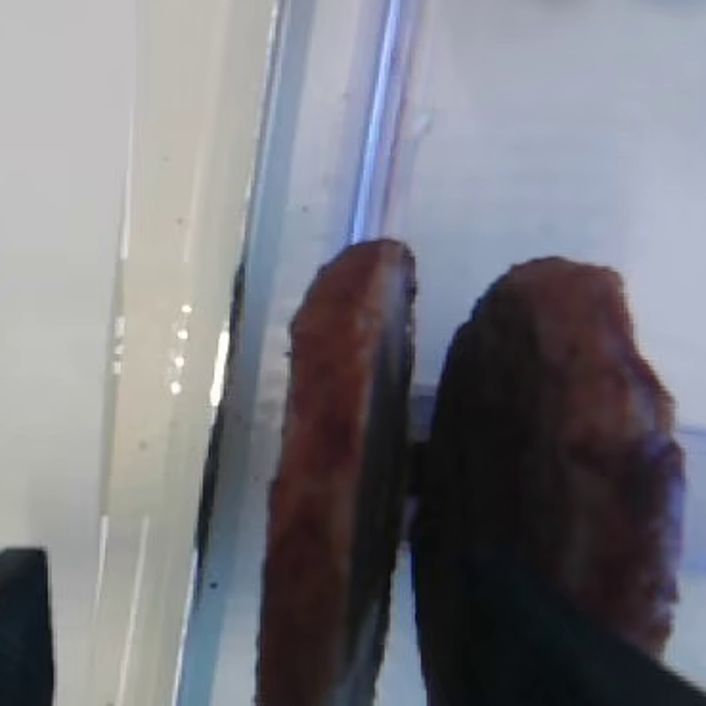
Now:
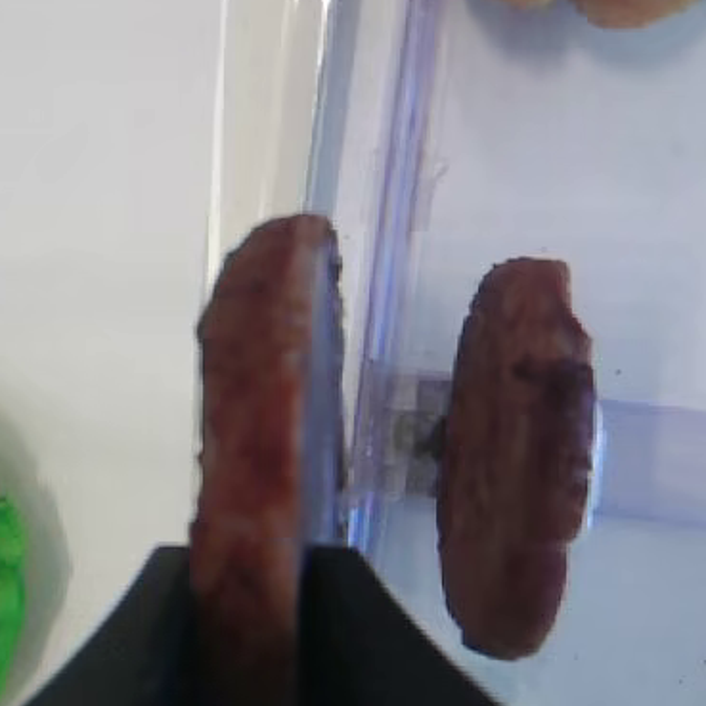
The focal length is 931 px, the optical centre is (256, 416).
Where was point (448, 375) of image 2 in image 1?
[430, 394]
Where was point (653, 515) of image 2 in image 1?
hidden
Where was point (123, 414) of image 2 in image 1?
[10, 441]
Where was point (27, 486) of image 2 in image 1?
out of view
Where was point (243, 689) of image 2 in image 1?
moved
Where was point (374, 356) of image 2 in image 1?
hidden
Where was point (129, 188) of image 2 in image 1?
[13, 140]
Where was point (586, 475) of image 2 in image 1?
[675, 610]
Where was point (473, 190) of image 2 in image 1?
[468, 154]
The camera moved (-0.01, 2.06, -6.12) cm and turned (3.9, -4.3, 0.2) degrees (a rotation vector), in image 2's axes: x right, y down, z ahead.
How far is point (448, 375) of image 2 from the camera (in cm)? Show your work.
Same point in image 1: (430, 394)
Lens distortion: small
Without the rotation = (430, 394) rotated by (-3.9, 4.3, -0.2) degrees = (504, 457)
Parallax in y = 457 − 375 = 82 px
Pixels from centre = 457 − 416 = 41 px
Depth = (focal length × move down − pixels from centre × move ahead) / parallax = (931 × 2.06 − 41 × (-6.12)) / 82 = (1917.86 − (-250.92)) / 82 = 2168.78 / 82 = 26.4 cm
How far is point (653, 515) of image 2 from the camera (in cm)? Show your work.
Same point in image 1: hidden, so can't triangulate
Estimated depth ≈ 26.7 cm
